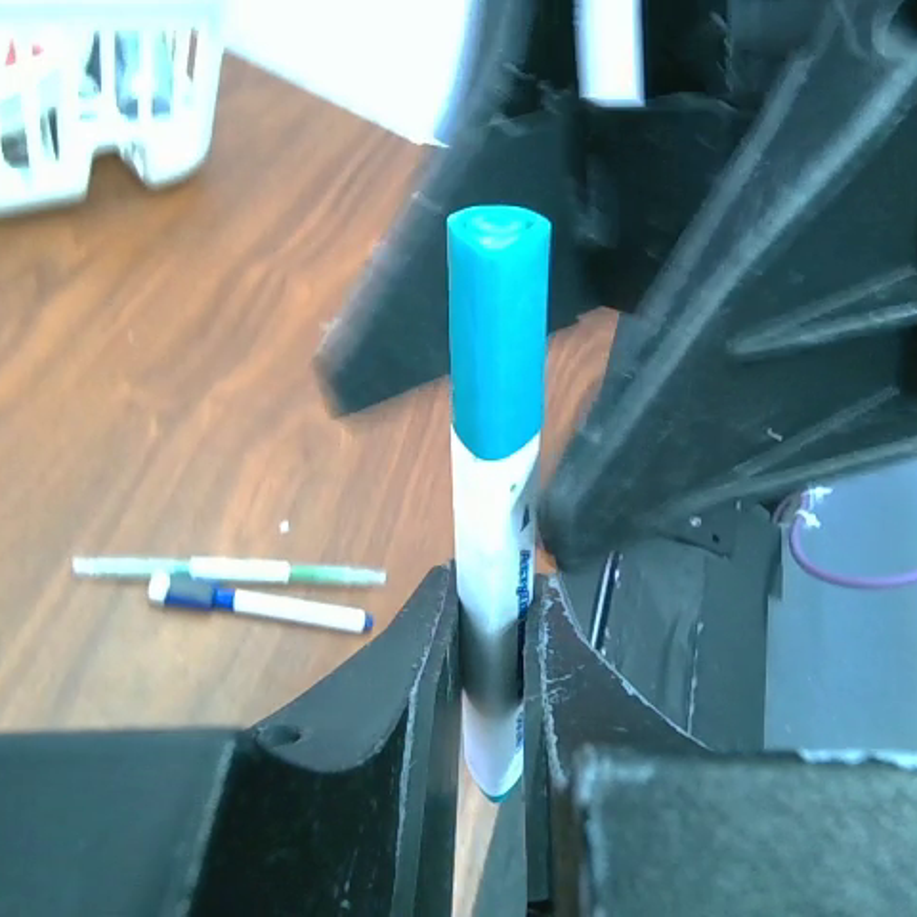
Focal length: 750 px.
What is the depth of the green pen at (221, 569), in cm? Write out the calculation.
True size: about 15.5 cm
Edge pixels: (73, 563), (384, 576)
Size in the image = sqrt((384 - 73)^2 + (576 - 563)^2) = 311 px
Depth = focal length * true size / size in the image = 750 * 15.5 / 311 = 37.4 cm
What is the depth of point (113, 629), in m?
0.356
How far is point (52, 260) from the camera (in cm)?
46.5
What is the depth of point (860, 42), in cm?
9.5
